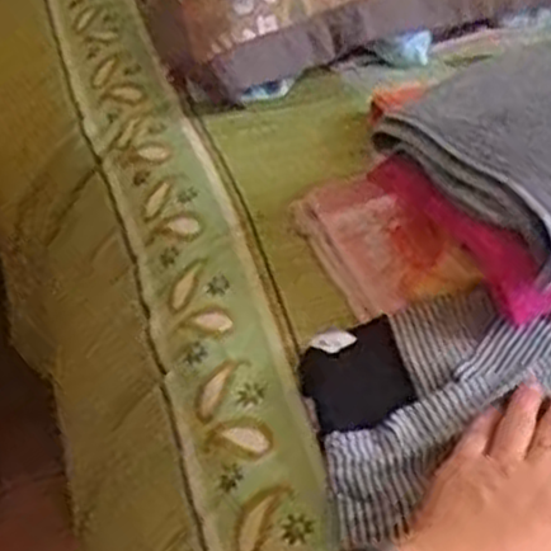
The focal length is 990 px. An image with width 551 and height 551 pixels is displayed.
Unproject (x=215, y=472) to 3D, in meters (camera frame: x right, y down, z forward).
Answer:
(-0.034, 0.113, 0.585)

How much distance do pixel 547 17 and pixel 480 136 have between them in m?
0.370

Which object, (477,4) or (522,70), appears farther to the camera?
(477,4)

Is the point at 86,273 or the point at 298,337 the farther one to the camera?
the point at 86,273

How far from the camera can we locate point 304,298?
2.123 ft

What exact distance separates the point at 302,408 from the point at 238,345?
0.069m

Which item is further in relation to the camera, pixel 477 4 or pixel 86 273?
pixel 477 4

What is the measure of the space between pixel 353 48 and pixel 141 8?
194mm

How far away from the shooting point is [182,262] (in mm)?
690

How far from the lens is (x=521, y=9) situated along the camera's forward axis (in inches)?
34.85

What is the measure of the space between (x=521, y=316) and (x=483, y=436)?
0.311 feet

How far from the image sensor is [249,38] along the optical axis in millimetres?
771

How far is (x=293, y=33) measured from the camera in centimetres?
79.2

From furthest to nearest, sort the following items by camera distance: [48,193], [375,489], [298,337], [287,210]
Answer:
[48,193] > [287,210] > [298,337] > [375,489]

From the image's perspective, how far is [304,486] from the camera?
55.1 cm

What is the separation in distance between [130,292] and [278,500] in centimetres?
21.0

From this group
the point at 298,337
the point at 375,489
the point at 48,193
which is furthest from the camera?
the point at 48,193

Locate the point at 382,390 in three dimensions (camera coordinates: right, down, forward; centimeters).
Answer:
(6.2, 6.6, 57.3)

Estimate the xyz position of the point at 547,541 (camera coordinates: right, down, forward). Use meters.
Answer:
(0.124, 0.121, 0.451)

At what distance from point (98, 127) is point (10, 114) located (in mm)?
99

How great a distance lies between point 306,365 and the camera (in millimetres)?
604

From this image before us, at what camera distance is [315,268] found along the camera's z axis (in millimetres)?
663

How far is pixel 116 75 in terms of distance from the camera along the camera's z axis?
84.7 cm
